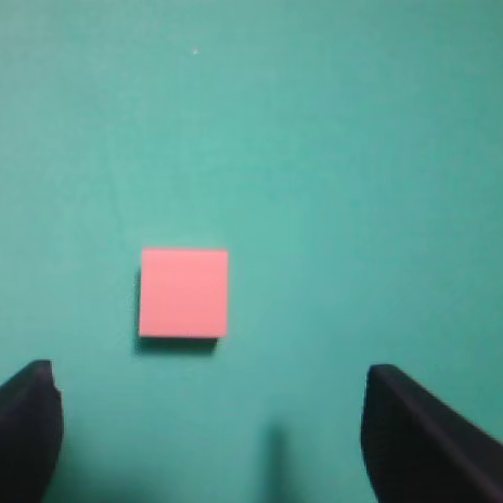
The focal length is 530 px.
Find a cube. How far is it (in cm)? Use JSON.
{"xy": [183, 297], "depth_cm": 18.1}
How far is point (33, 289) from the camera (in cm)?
21.9
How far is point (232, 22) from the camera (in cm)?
23.3
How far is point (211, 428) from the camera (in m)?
0.207
